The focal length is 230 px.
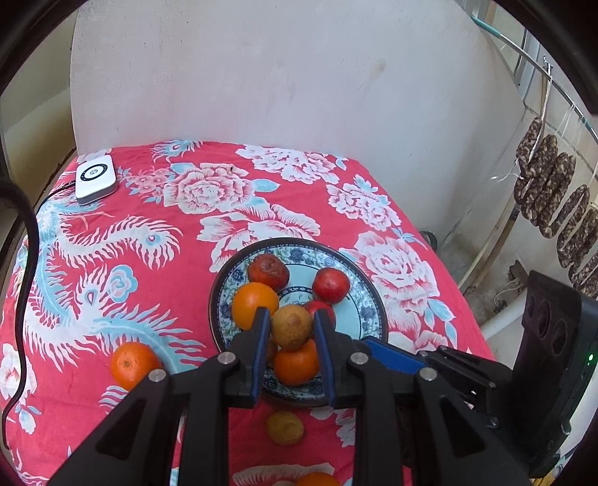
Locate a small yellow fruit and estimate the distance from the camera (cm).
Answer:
(285, 427), 11.0 cm

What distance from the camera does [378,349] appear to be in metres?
0.141

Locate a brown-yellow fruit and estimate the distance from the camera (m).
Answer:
(292, 326), 0.122 m

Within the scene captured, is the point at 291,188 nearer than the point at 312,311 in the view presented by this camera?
No

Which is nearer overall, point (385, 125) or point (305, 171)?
point (305, 171)

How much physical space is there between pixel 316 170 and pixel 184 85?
0.260m

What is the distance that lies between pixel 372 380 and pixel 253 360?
0.145 ft

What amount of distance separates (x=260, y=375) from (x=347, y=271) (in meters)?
0.157

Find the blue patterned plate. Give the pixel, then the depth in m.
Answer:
(368, 295), 0.204 m

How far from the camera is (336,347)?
85 mm

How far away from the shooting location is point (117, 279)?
0.156m

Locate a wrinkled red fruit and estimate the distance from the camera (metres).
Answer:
[268, 270], 0.168 metres

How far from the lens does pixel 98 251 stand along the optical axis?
16.1cm

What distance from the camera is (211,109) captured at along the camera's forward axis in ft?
0.954

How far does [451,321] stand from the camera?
22.7 centimetres

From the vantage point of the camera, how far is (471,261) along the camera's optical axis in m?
0.788

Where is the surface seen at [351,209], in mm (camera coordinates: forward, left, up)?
(314, -90, 66)

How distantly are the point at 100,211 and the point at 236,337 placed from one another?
22.6 cm

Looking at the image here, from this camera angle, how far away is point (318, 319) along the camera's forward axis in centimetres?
10.8

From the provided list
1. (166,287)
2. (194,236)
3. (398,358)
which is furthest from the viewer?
(194,236)

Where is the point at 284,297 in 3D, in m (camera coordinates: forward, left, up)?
(0.189, 0.004, -0.034)
